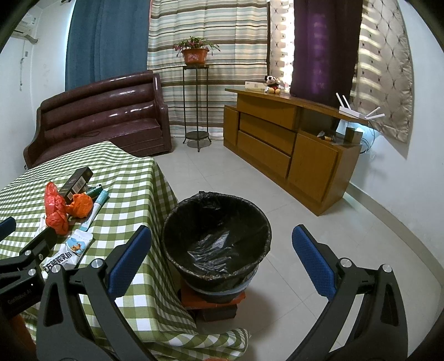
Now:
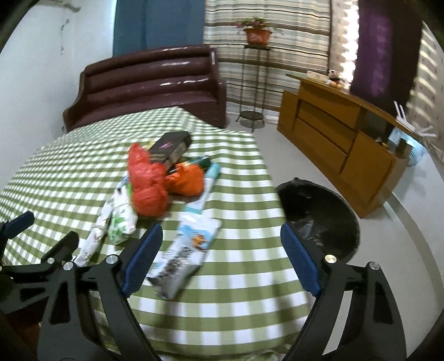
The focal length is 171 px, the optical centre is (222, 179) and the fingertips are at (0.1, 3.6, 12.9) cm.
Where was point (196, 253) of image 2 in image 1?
[73, 256]
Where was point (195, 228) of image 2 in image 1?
[77, 240]
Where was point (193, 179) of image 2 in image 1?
[81, 205]
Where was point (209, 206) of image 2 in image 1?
[93, 224]
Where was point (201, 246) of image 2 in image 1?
[76, 252]
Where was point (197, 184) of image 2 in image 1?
[84, 208]
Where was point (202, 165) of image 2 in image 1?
[96, 193]
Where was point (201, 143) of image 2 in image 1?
[107, 174]
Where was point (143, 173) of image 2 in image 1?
[49, 203]
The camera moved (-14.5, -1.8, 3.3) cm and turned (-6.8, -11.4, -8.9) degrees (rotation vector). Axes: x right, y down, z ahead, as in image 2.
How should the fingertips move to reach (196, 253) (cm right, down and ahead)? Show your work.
In image 1: (73, 256)
Lens distortion: too large to triangulate
Estimated depth ≈ 15.2 cm
Right of the camera ≈ -2.5 cm
Down from the camera ≈ 7.0 cm
From the fingertips = (right, down, depth) - fingertips = (-2.5, 7.0, 15.2) - (0.1, 3.6, 12.9) = (-2.6, 3.4, 2.3) cm
Between the fingers? no
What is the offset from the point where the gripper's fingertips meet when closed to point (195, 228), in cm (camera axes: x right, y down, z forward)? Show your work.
In image 1: (77, 240)
Lens distortion: too large to triangulate
Estimated depth ≈ 17.5 cm
Right of the camera ≈ -2.9 cm
Down from the camera ≈ 5.1 cm
From the fingertips = (right, down, depth) - fingertips = (-2.9, 5.1, 17.5) - (0.1, 3.6, 12.9) = (-3.0, 1.5, 4.6) cm
Between the fingers? no
